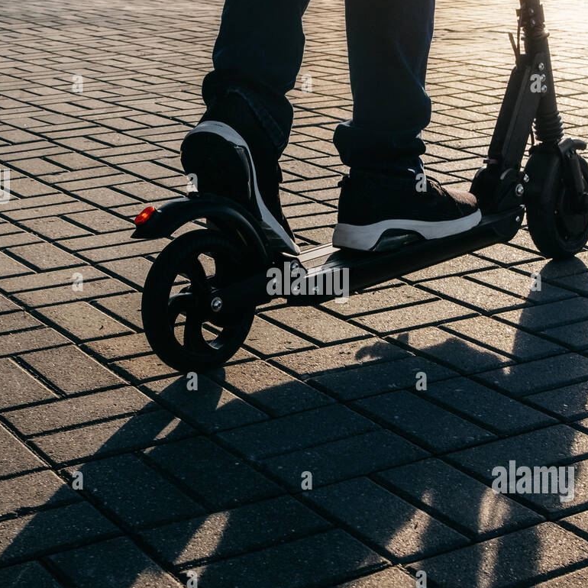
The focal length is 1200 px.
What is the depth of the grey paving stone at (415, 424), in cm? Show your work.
Edge pixels: (358, 402), (488, 436)
Real size ≈ 29.7 cm
Size in pixels = √((488 − 358)² + (436 − 402)²) = 134 px
Distance = focal length × real size / size in pixels = 1200 × 29.7 / 134 = 266.0 cm
